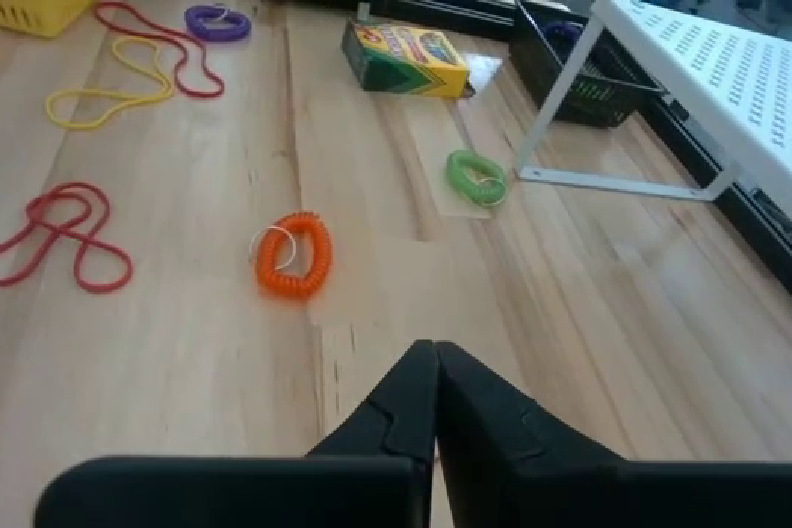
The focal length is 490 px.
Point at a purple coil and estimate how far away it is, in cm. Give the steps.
Position in the image: (225, 35)
Edges: (186, 23), (250, 23)
Size in pixels = 250 − 186 = 64 px
True size ≈ 5.2 cm
Distance from the camera = focal length × true size ÷ size in pixels = 490 × 5.2 ÷ 64 = 39.8 cm
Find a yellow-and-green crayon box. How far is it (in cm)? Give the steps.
Position in the image: (404, 58)
Edges: (345, 53), (465, 65)
Size in pixels = √((465 − 345)² + (65 − 53)²) = 121 px
True size ≈ 10.7 cm
Distance from the camera = focal length × true size ÷ size in pixels = 490 × 10.7 ÷ 121 = 43.3 cm
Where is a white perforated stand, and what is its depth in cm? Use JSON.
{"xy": [783, 100], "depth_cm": 25.3}
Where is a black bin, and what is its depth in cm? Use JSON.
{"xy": [612, 88], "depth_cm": 44.3}
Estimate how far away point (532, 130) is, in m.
0.365
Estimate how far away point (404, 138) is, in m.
0.385
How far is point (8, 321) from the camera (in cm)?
21.0
